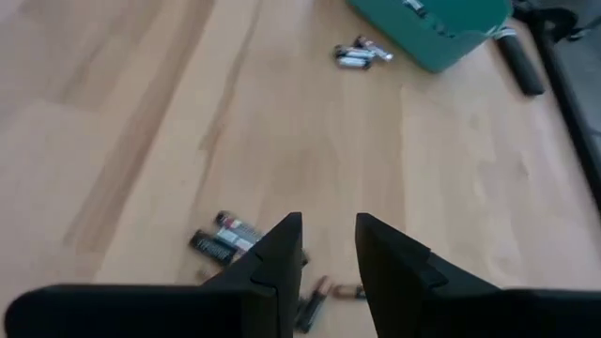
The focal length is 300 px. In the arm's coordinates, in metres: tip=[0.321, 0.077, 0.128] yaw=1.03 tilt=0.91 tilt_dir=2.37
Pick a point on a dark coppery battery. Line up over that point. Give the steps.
Dark coppery battery: pixel (305, 320)
Where the gripper would land: (264, 284)
Gap right in the picture ≈ 0.031 m
Gap up in the picture ≈ -0.023 m
Picture right, in the arm's axes = (cos(yaw), sin(yaw)) = (cos(1.03), sin(1.03)) = (0.515, 0.857)
Picture up, in the arm's axes = (-sin(yaw), cos(yaw)) = (-0.857, 0.515)
Move = gap right × picture right + gap up × picture up = 0.031 × (0.515, 0.857) + (-0.023) × (-0.857, 0.515) = (0.036, 0.015) m
Target = tip + move = (0.321, 0.077) + (0.036, 0.015) = (0.357, 0.092) m
Length of the move = √(0.036² + 0.015²) = 0.039 m
Lined up to begin with (within 0.02 m)? 0.039 ≥ 0.02, so no
